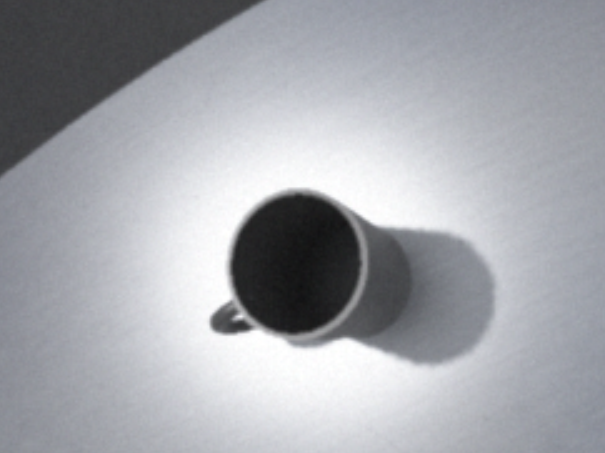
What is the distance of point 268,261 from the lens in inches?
14.93

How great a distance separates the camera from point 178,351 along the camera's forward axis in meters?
0.461

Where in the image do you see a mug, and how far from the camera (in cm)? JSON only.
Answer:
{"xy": [311, 271], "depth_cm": 43.0}

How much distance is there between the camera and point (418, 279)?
1.335 feet

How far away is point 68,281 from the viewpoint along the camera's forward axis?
50.9 centimetres

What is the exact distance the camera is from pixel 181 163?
0.486 m

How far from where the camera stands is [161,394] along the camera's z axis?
462mm

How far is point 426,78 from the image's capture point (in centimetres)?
42.7
